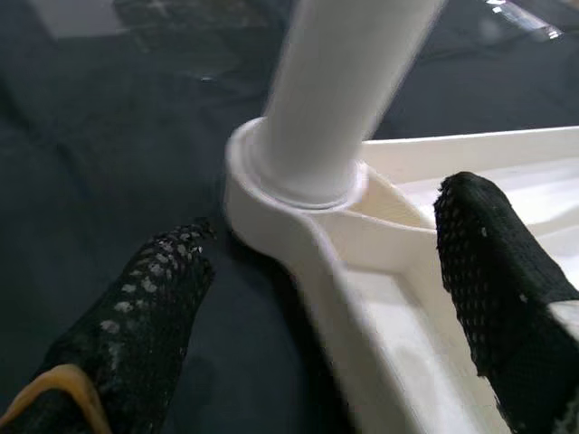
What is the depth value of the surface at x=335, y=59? 106 mm.
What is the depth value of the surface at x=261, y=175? 141 mm.
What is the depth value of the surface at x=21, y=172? 154 mm.
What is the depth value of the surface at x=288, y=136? 129 mm.
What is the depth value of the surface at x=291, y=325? 143 mm.
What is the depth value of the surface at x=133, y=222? 154 mm.
